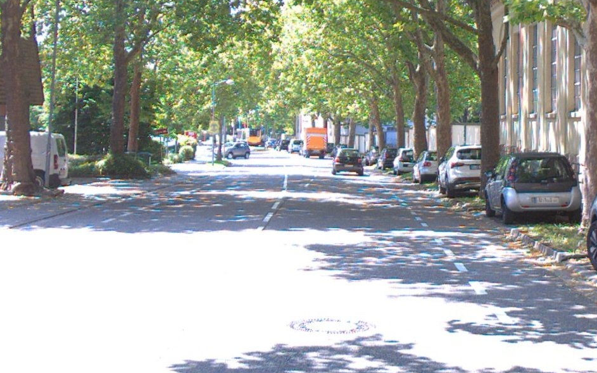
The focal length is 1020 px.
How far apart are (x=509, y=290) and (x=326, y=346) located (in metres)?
3.81

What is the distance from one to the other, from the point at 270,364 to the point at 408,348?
1224 mm

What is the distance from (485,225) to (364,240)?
4.57 meters

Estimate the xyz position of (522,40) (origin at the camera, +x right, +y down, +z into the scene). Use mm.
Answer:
(8832, -5482, 39684)

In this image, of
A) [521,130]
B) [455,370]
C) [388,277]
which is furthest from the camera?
[521,130]

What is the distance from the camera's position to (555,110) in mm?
33306

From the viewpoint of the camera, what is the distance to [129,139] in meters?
53.2

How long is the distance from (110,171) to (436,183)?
46.7 ft

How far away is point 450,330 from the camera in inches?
350

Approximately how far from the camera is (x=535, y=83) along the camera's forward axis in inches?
1524

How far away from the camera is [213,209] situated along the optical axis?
84.8ft

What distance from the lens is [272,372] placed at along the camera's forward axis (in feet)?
23.8

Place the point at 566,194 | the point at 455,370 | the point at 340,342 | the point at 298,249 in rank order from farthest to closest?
the point at 566,194 > the point at 298,249 > the point at 340,342 > the point at 455,370

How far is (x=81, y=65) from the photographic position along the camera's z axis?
186 ft

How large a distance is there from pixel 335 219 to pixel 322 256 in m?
7.97

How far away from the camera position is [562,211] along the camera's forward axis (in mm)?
21325

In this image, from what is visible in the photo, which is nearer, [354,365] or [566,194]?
[354,365]

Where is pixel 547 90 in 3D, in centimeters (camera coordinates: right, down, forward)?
(880, -323, 3545)

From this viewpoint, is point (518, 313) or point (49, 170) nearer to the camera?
point (518, 313)

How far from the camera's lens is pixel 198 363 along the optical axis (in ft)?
24.8

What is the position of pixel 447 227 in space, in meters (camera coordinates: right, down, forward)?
(3.04, 0.80, 20.75)

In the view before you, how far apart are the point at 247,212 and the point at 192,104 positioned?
5561 cm

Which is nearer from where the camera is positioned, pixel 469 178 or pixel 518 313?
pixel 518 313
